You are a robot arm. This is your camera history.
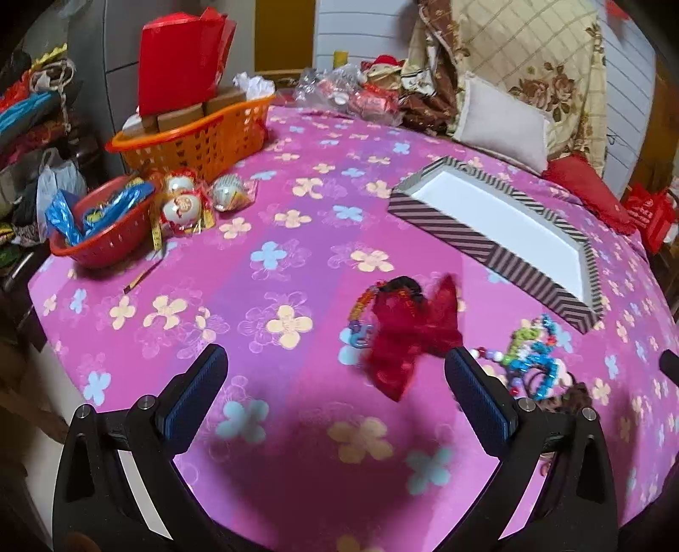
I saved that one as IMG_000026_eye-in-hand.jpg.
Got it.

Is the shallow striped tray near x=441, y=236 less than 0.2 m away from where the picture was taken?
No.
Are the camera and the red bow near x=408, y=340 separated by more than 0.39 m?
No.
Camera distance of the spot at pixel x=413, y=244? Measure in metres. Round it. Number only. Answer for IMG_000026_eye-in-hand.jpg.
0.30
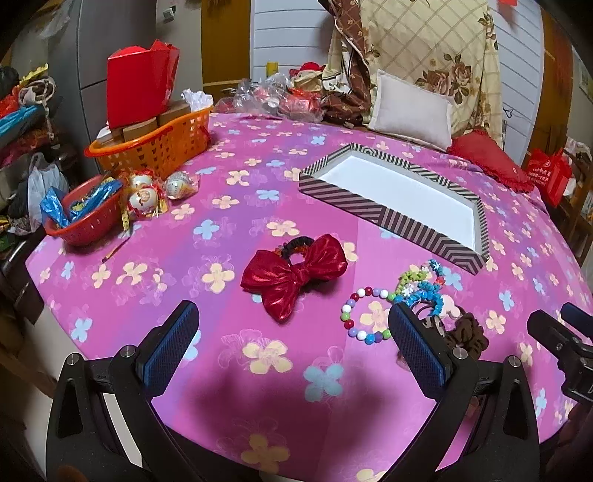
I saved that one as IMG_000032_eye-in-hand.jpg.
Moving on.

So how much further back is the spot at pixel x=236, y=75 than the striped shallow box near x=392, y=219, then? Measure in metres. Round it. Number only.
0.75
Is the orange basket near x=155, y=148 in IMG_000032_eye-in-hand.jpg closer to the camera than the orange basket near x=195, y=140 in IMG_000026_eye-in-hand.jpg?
No.
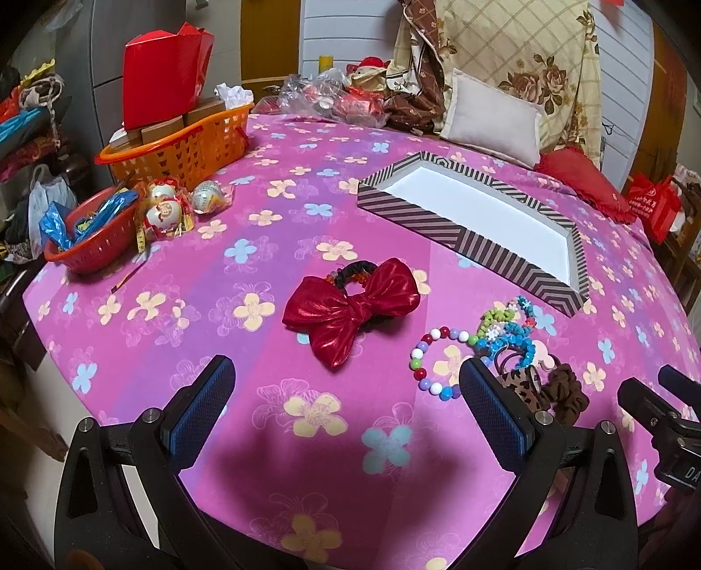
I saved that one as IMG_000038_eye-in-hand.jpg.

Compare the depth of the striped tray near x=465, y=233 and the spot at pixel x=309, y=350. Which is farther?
striped tray near x=465, y=233
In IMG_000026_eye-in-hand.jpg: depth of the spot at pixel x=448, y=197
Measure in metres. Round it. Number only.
0.39
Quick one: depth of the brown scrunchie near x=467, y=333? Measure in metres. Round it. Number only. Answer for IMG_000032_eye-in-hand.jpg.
0.18
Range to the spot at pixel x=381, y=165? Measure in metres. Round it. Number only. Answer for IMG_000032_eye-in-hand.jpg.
0.48
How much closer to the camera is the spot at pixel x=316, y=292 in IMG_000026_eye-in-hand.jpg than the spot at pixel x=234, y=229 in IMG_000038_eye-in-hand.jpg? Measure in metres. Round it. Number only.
0.08
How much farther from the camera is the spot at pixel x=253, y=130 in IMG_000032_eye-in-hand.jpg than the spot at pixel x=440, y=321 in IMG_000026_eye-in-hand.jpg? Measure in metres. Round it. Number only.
0.48
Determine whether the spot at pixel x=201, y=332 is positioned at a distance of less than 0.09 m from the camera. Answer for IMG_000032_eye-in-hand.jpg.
No.
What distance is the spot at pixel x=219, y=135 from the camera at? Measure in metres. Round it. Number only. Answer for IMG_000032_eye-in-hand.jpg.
0.60
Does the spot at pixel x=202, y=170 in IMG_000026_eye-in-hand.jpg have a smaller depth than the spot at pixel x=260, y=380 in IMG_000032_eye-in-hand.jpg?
No.
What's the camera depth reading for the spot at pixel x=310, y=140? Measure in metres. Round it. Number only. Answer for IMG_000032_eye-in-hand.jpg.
0.60
